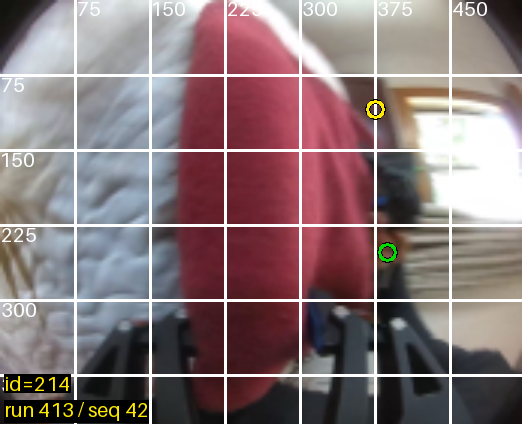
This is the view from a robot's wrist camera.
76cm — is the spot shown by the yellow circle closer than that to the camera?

no

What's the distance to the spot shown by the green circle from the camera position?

25.2cm

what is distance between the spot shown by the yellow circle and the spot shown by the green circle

140.4cm

